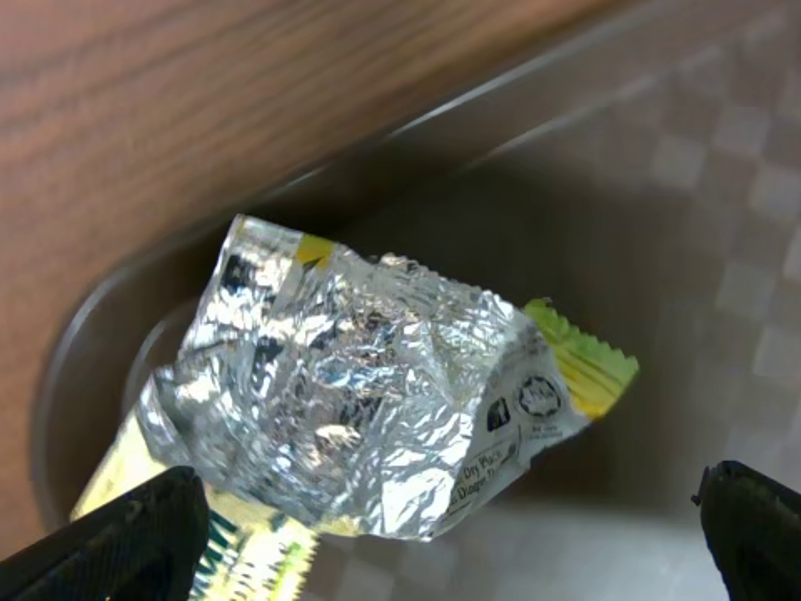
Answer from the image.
**Question:** Before I do anything, I need to know how wide the wrapper at (366, 393) is. Use mm. Digits only.
**Answer:** 54

**Question:** How much distance separates the camera from the wrapper at (366, 393), in mm? Digits only.
**Answer:** 105

